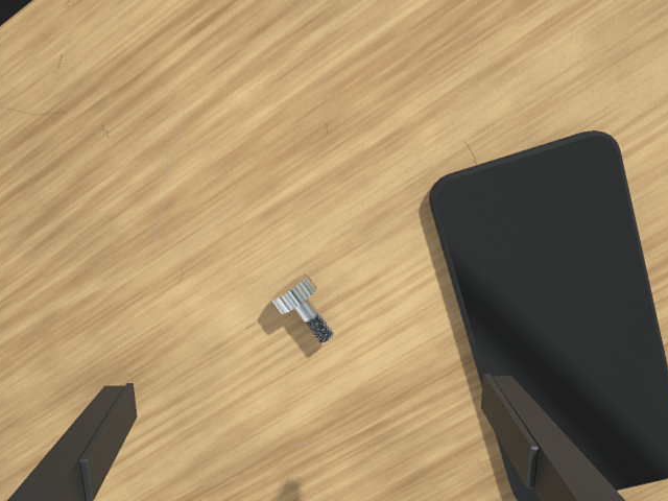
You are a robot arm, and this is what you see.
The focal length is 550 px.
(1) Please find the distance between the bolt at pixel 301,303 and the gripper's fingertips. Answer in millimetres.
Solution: The fingertips are 88 mm from the bolt at pixel 301,303.
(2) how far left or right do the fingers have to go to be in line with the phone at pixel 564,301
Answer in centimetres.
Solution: For the phone at pixel 564,301: 10.8 cm right.
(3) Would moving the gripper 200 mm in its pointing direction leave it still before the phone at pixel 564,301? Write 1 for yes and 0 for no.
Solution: 0
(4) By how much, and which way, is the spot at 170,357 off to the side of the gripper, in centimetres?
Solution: Should be 6.4 cm left.
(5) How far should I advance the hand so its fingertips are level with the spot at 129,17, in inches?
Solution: 4.8 in.
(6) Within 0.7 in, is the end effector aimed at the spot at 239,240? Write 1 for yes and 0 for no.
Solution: 0
